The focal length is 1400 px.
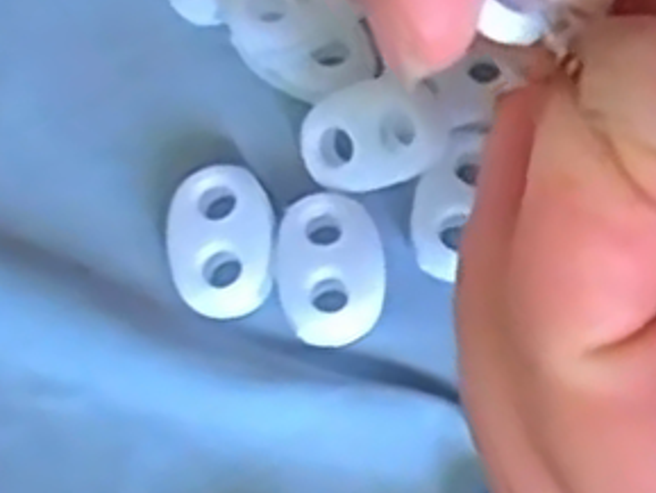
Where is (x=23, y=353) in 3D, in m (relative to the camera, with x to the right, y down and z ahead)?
(-0.042, 0.015, 0.199)

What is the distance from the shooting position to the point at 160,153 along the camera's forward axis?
0.21 meters

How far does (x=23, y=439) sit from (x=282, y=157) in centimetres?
5.4

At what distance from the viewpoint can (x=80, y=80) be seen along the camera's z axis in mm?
216

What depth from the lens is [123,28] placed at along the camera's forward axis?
21.7 cm

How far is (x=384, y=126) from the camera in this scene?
197 mm

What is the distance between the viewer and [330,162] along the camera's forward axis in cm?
20.2

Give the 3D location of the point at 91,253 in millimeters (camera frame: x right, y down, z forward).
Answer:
(-34, 1, 202)

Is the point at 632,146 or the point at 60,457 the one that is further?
the point at 60,457

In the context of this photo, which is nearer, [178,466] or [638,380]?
[638,380]

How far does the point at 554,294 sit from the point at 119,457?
0.306 feet

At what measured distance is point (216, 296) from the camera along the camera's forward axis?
0.645ft

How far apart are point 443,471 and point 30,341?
60 millimetres

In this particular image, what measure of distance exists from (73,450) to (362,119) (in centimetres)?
6.1

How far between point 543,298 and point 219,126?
97 millimetres

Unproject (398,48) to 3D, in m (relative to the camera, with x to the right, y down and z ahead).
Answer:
(0.006, -0.017, 0.120)

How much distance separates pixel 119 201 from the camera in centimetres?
20.6

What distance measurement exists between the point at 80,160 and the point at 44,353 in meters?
0.03

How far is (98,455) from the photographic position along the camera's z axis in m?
0.20

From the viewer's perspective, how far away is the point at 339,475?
193mm

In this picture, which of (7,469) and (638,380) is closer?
(638,380)
